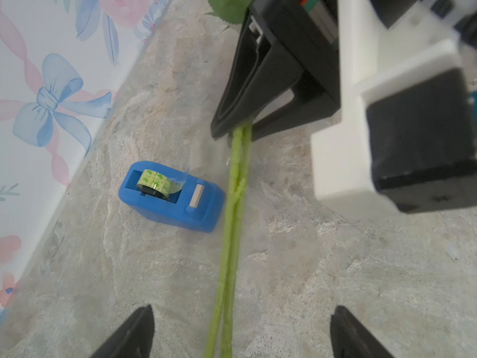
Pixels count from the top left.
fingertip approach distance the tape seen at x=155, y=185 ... 16.9cm
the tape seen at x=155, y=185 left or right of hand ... left
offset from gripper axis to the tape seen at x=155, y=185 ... left by 9.5cm, down by 3.4cm
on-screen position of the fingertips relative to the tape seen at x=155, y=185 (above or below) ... below
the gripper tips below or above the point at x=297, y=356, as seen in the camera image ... above
